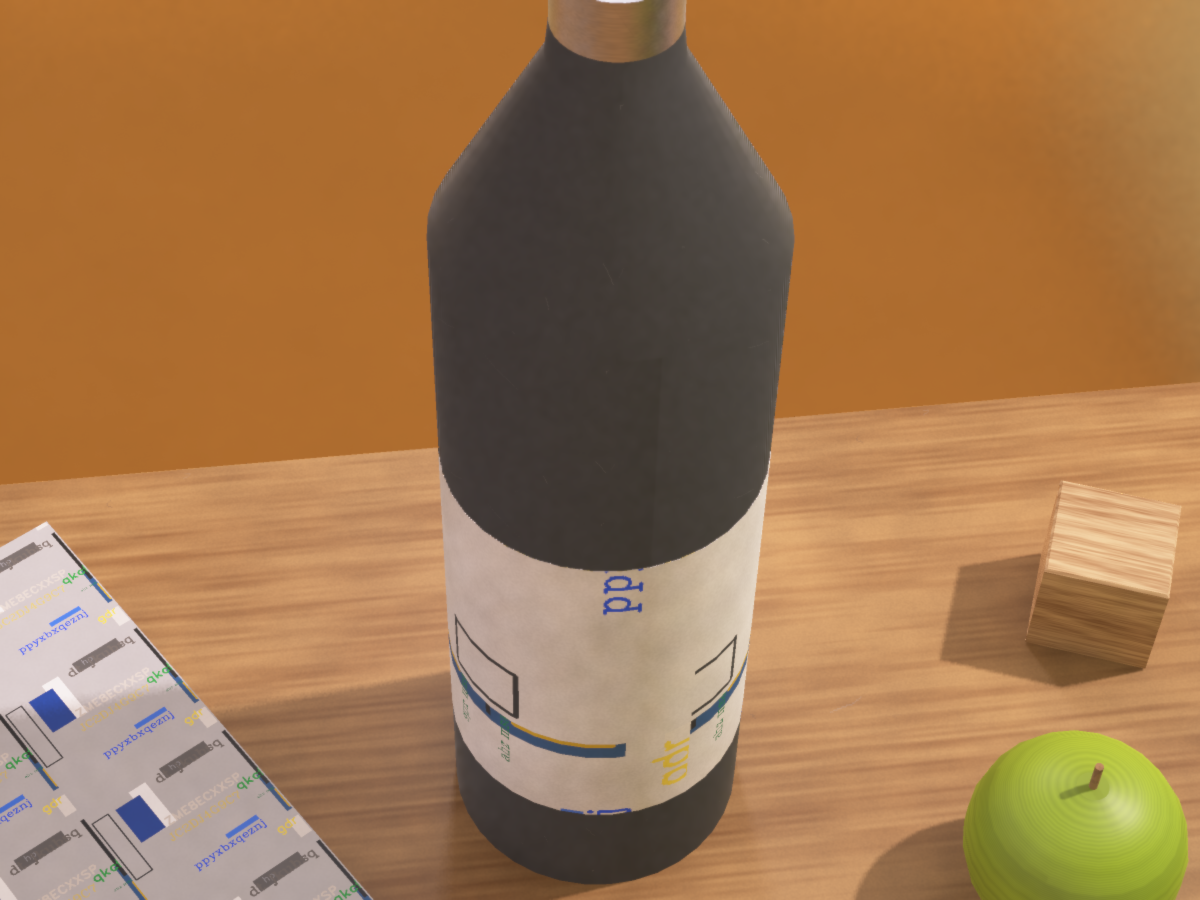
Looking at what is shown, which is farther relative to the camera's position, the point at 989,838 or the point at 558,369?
the point at 989,838

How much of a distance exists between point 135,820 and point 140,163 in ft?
1.539

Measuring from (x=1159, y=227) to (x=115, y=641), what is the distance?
675 mm

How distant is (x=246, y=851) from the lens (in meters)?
0.676

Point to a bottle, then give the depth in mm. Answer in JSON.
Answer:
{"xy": [604, 442], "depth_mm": 536}

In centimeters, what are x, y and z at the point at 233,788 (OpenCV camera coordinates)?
(-11.1, 10.3, 69.0)

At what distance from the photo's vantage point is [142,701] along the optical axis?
0.711 m

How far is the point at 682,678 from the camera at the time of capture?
0.619 meters

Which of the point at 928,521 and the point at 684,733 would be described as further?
the point at 928,521

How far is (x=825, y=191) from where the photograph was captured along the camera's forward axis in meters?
1.145

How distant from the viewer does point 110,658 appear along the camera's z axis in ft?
2.366

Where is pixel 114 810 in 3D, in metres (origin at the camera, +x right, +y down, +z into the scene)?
(-0.146, 0.109, 0.685)

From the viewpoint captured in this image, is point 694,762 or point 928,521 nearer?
point 694,762

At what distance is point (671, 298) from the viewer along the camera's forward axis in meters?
0.512

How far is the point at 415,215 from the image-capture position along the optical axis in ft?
3.679

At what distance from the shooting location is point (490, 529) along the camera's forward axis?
0.578 metres

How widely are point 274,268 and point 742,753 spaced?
1.639 ft

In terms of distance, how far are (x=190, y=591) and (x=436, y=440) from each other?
1.622ft
